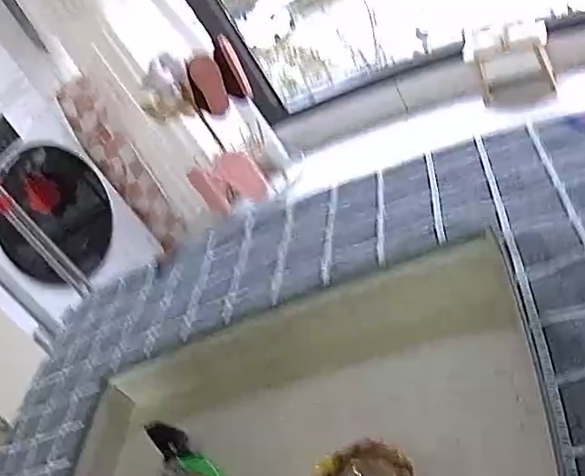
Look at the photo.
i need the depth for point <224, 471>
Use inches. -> 11.4 in
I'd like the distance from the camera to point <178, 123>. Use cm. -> 202.8 cm
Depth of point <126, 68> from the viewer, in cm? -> 194.9 cm
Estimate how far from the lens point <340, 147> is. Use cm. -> 208.3 cm
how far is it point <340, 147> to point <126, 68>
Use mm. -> 852 mm
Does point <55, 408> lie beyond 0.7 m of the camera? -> no
